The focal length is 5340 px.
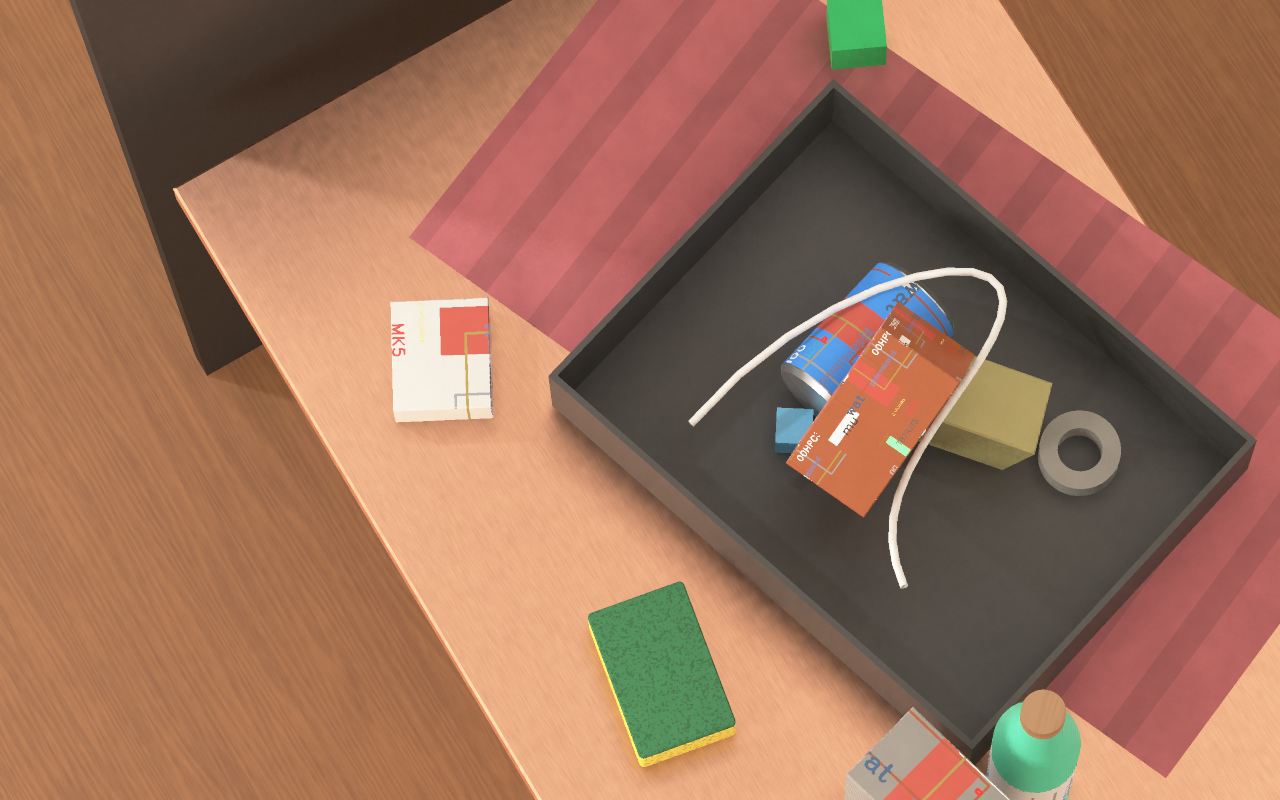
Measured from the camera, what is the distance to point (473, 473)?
3.83 meters

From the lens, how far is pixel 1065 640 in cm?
370.9

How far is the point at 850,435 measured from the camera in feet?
12.08

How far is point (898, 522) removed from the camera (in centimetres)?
381.0

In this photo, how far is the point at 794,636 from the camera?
149.28 inches

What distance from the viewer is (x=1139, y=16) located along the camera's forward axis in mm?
4608

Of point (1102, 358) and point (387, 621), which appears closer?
point (1102, 358)

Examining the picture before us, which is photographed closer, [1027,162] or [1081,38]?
[1027,162]

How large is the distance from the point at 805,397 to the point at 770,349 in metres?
0.05

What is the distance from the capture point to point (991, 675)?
148.69 inches

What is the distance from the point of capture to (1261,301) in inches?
178.49

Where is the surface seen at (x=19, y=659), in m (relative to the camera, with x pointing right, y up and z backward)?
(-0.519, -0.217, -4.470)

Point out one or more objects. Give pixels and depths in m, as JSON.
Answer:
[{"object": "block", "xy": [856, 33], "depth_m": 3.875}]

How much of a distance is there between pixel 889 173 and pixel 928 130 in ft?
0.15

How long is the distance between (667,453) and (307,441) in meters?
0.75

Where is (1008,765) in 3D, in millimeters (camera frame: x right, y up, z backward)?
(249, -247, -3612)

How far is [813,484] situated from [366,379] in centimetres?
33.2
